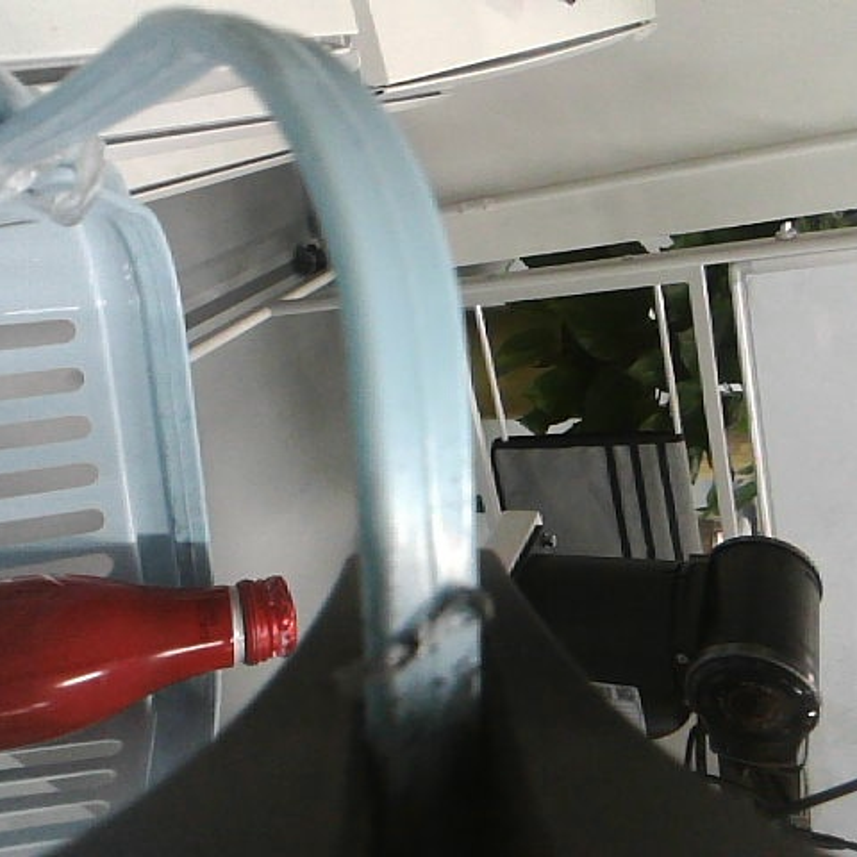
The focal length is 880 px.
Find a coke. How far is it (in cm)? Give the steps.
Location: (50, 648)
Edge pixels: (69, 575), (88, 728)
Size in the image = sqrt((88 - 69)^2 + (728 - 575)^2) = 154 px
Real size ≈ 4.6 cm
Depth = focal length * real size / size in the image = 880 * 4.6 / 154 = 26.3 cm
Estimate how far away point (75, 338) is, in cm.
30.2
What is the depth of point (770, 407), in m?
1.094
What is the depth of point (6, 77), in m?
0.144
